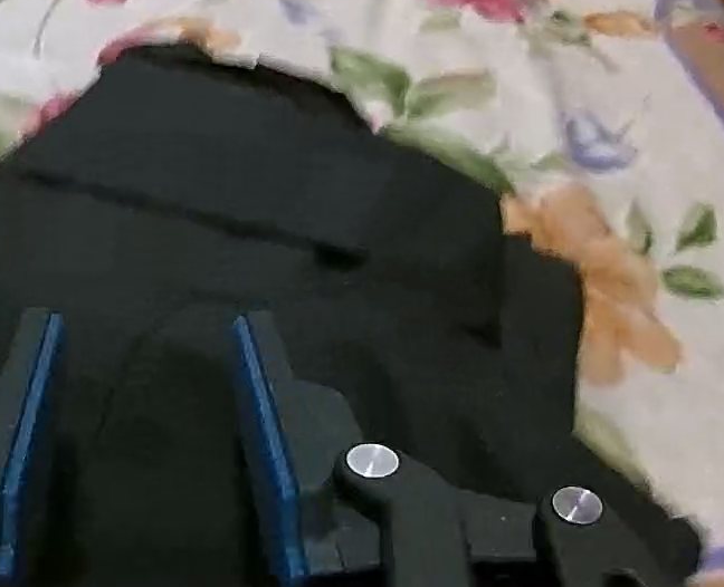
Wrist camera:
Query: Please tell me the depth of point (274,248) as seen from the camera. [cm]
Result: The depth is 24.0 centimeters.
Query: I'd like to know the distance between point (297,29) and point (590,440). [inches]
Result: Approximately 16.0 inches.
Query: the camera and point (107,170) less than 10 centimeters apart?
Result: No.
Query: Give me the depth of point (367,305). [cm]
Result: The depth is 22.7 centimeters.
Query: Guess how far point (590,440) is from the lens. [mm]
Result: Roughly 300 millimeters from the viewpoint.
